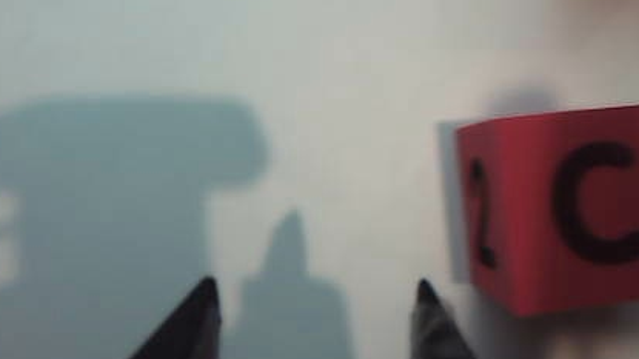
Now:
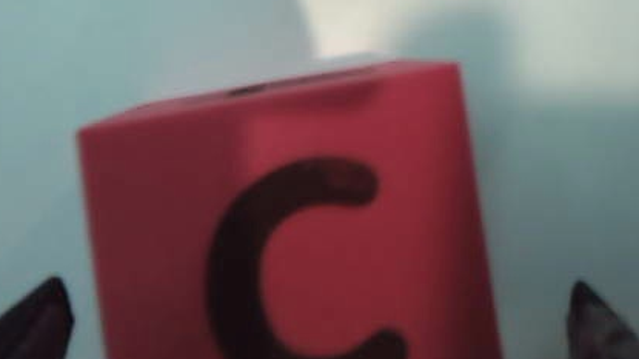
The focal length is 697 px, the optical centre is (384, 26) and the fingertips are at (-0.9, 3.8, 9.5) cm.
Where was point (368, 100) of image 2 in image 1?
[627, 117]
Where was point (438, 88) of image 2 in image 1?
out of view
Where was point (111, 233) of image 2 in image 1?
[502, 168]
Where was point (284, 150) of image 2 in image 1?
[586, 137]
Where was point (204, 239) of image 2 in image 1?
[548, 176]
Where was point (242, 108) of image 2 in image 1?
[562, 115]
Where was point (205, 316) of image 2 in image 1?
[551, 213]
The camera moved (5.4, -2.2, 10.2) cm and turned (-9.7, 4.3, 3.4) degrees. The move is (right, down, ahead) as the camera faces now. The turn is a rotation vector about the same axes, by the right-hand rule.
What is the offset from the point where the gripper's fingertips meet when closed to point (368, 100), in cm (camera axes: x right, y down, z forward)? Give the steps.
Match in image 1: (627, 117)
Lens distortion: small
Corrected for the turn = (627, 117) rotated by (9.7, -4.3, -3.4) degrees = (570, -15)
Parallax in x = 570 − 368 = 202 px
Pixels from centre = 570 − 384 = 186 px
Depth = (focal length × move right − pixels from centre × move ahead) ÷ parallax = (697 × 5.4 − 186 × 10.2) ÷ 202 = (3763.8 − 1897.2) ÷ 202 = 1866.6 ÷ 202 = 9.2 cm
Right of the camera = (x − centre x) × depth ÷ focal length = (368 − 384) × 9.2 ÷ 697 = -0.2 cm
Down from the camera = (y − centre y) × depth ÷ focal length = (100 − 26) × 9.2 ÷ 697 = 1.0 cm
From the fingertips = (right, down, depth) − fingertips = (-0.2, 1.0, 9.2) − (-0.9, 3.8, 9.5) = (0.7, -2.8, -0.3) cm
If I closed now, would that point be between the fingertips? no
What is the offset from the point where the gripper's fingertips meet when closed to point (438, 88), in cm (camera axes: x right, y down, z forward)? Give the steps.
Match in image 1: out of view, so can't triangulate
Depth ≈ 9.5 cm
Right of the camera = (x − centre x) × depth ÷ focal length = (438 − 384) × 9.5 ÷ 697 = 0.7 cm
Down from the camera = (y − centre y) × depth ÷ focal length = (88 − 26) × 9.5 ÷ 697 = 0.8 cm
From the fingertips = (right, down, depth) − fingertips = (0.7, 0.8, 9.5) − (-0.9, 3.8, 9.5) = (1.6, -3.0, 0.0) cm
If I closed now, would that point be between the fingertips? no
